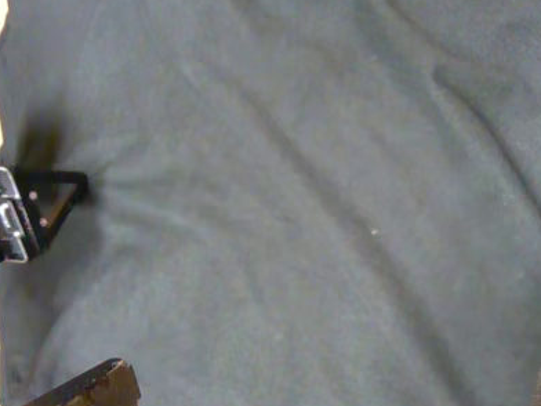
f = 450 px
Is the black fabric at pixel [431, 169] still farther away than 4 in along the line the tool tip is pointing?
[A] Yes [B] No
[A] Yes
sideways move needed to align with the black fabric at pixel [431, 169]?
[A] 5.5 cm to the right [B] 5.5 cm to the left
[A] 5.5 cm to the right
